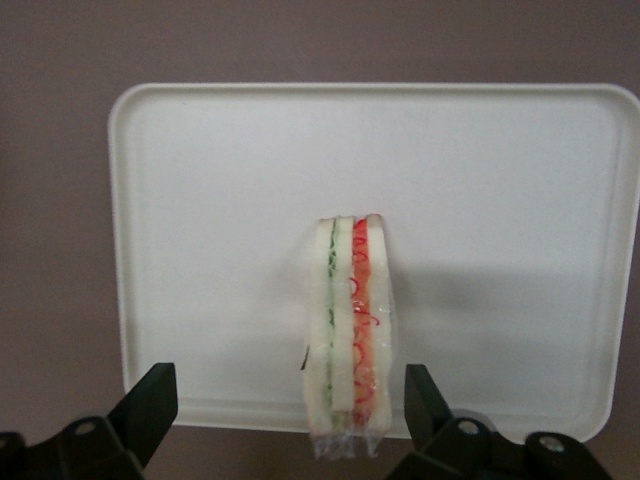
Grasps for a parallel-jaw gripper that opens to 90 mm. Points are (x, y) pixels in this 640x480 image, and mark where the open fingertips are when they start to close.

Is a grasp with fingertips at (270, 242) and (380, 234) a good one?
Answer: No

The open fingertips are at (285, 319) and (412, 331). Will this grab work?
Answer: Yes

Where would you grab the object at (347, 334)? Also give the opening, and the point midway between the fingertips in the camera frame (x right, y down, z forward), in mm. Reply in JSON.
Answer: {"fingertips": [[290, 329], [406, 332]], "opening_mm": 71, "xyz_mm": [16, 53, 239]}

